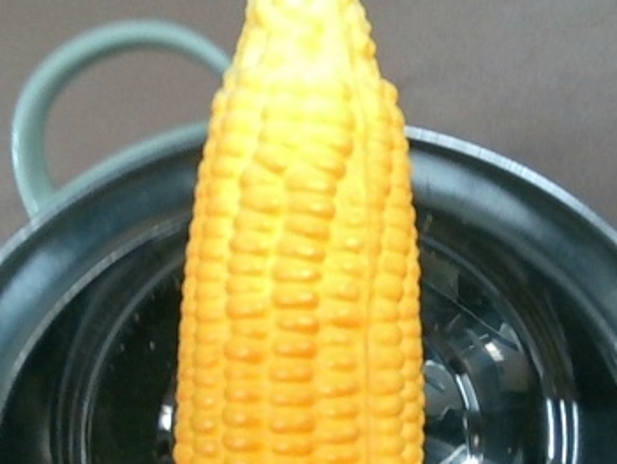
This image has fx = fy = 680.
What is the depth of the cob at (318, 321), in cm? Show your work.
Actual span: about 4.3 cm
Endpoints: (180, 321), (418, 321)
Apparent span = 418 - 180 = 238 px
Depth = focal length * actual span / apparent span = 680 * 4.3 / 238 = 12.3 cm
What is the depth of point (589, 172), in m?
0.308
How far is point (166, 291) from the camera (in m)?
0.220
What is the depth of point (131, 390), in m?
0.248
